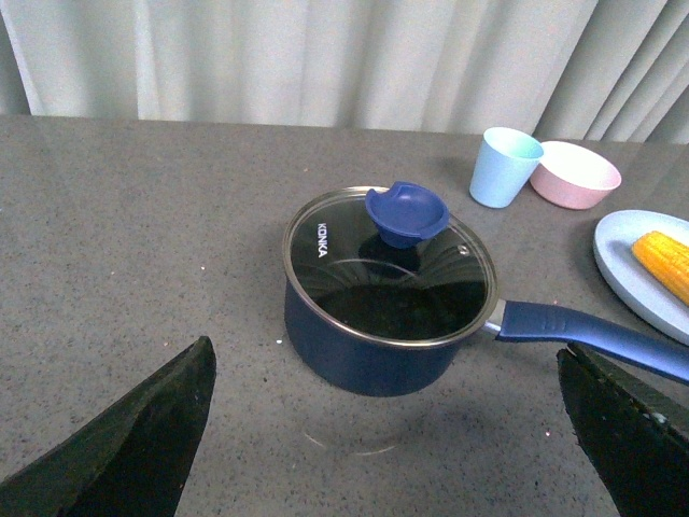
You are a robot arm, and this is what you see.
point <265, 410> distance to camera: 31.6 cm
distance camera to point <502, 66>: 63.5 cm
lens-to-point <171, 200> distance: 47.2 cm
